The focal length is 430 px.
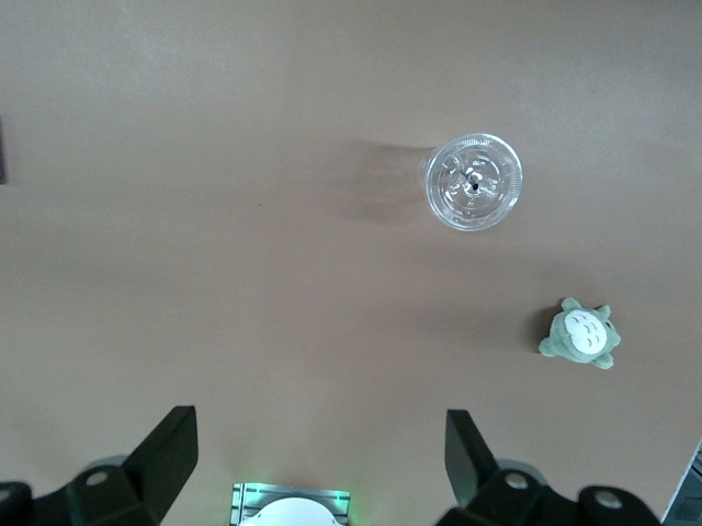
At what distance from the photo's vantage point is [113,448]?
66.9cm

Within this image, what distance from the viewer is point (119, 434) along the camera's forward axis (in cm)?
66.2

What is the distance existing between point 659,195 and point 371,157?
41.0cm

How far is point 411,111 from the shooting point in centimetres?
54.0

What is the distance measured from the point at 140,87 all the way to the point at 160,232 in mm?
183

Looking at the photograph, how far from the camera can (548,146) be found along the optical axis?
1.844 ft

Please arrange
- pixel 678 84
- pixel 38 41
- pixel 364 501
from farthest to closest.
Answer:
1. pixel 364 501
2. pixel 678 84
3. pixel 38 41

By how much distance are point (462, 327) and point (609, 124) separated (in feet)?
1.11

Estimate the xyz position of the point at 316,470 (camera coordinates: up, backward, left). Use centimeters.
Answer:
(-34.2, -70.1, 6.2)

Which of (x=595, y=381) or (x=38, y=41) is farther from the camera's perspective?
(x=595, y=381)

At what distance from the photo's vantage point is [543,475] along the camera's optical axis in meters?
0.73

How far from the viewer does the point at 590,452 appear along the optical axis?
718 millimetres

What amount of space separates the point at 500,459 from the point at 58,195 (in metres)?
0.78

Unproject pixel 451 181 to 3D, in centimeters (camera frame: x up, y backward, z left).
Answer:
(8.4, -42.9, -9.9)

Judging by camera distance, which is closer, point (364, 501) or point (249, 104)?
point (249, 104)

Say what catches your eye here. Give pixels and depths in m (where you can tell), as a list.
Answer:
- clear plastic cup (474, 182)
- green plush toy (580, 334): 0.577 m

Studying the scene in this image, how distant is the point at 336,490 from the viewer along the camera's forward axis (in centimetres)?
71.6

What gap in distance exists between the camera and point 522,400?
679 mm
